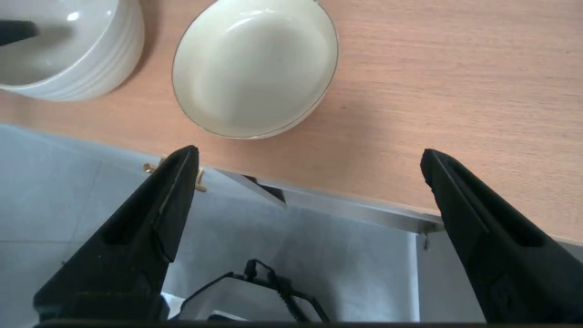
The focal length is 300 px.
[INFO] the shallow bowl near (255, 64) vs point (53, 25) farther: Point (53, 25).
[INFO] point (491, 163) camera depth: 19.0cm.
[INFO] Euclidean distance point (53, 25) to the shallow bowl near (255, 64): 22.0cm.
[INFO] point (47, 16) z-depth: 29.5cm.
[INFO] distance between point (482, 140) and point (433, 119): 3.3cm.
